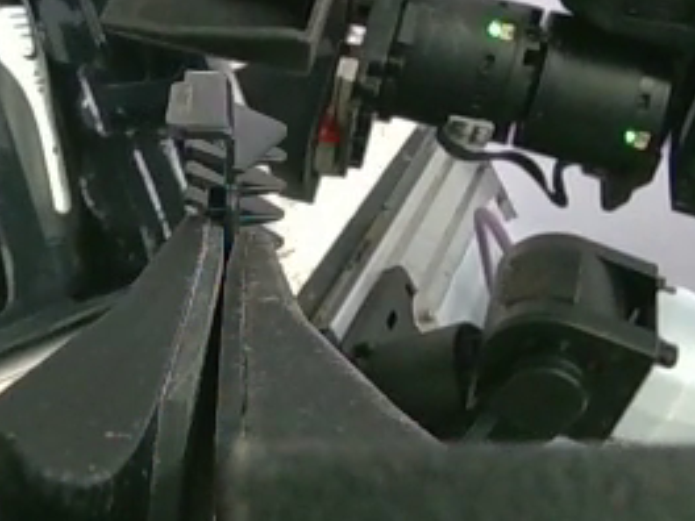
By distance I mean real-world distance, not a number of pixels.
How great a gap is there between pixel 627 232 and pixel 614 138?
0.411 m

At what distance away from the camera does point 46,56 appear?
32.7cm

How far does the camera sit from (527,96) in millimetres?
386

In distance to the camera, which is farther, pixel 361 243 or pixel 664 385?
pixel 361 243

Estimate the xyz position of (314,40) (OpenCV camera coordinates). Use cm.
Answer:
(-1.1, -7.3, 33.8)

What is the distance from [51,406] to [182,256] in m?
0.047

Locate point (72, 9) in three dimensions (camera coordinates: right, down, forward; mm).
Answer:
(-95, -87, 344)

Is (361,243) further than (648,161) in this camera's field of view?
Yes

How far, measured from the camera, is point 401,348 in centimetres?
51.5

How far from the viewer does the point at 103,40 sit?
353 mm

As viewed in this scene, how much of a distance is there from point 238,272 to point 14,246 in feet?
0.613

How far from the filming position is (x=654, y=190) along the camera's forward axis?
0.761m

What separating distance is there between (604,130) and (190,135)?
272 mm

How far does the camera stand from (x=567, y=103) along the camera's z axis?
0.384 metres

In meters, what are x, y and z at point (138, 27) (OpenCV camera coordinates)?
(-0.073, -0.081, 0.349)

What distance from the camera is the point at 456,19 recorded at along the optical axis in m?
0.379

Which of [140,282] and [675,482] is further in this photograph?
[140,282]

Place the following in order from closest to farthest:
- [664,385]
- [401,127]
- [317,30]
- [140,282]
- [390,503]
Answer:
[390,503], [140,282], [317,30], [664,385], [401,127]

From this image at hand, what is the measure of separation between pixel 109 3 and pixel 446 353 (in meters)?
0.232

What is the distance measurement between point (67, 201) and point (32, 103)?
0.033m

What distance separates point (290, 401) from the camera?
85 millimetres

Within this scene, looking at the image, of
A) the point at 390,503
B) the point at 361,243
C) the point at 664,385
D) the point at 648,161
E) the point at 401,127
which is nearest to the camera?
the point at 390,503

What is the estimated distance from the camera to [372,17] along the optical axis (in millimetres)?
372
